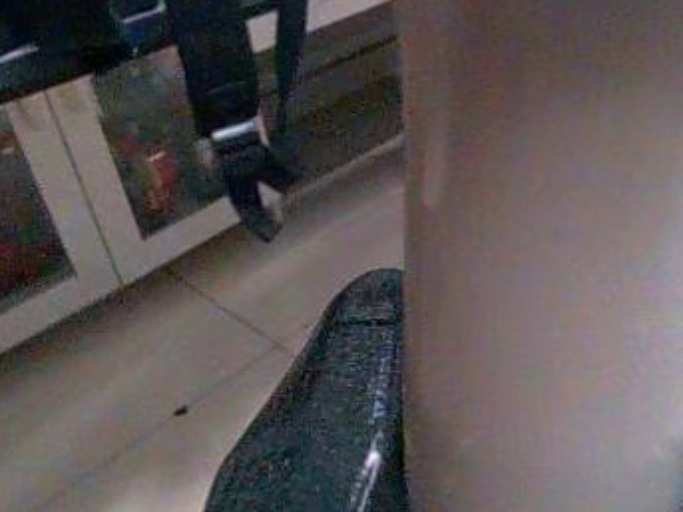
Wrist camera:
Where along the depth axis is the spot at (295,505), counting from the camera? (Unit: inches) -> 2.3 in
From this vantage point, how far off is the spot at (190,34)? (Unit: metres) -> 0.477 m
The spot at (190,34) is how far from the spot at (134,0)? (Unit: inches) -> 1.6 in
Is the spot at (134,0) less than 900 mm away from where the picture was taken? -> Yes
